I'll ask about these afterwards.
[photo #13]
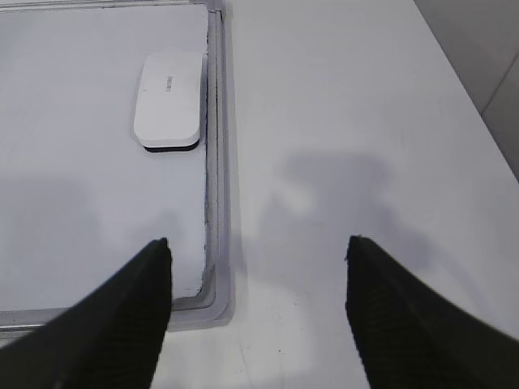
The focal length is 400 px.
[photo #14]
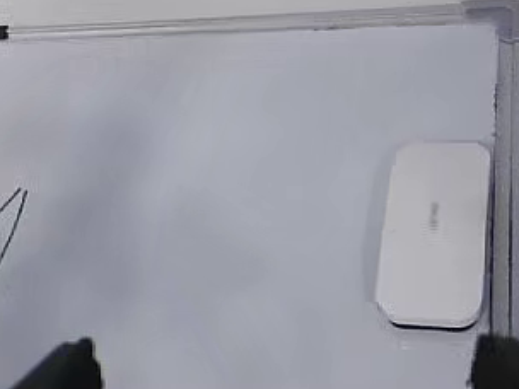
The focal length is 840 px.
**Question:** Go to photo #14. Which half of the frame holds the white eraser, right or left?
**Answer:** right

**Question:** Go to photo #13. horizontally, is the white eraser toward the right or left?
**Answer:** left

